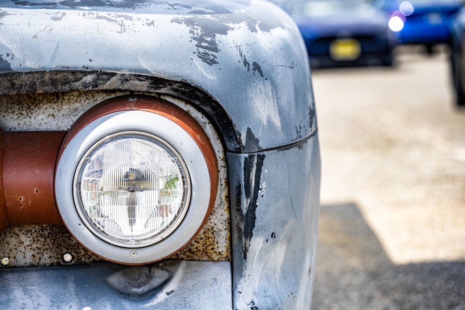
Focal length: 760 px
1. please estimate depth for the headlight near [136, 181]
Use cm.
Close to 115.6 centimeters.
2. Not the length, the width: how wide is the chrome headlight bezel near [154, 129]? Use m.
Around 0.247 meters, I'd say.
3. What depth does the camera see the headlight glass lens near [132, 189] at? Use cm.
It's 115.7 centimeters away.
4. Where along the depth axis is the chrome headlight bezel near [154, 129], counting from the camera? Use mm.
Approximately 1148 millimeters.
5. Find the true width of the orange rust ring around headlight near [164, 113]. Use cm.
Looks like 26.0 centimeters.
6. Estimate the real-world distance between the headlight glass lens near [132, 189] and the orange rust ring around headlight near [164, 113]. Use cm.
Best guess: 12.7 centimeters.
